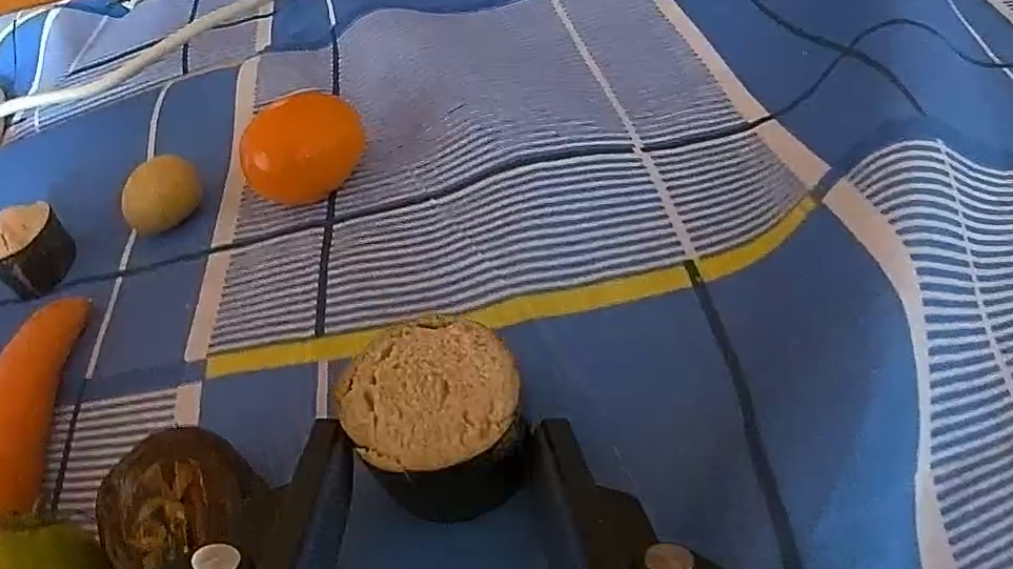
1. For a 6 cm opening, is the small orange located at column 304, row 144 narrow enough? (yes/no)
Yes.
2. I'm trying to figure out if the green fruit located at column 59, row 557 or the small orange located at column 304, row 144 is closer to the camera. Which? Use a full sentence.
The nearer to the camera, of the green fruit located at column 59, row 557 and the small orange located at column 304, row 144, is the green fruit.
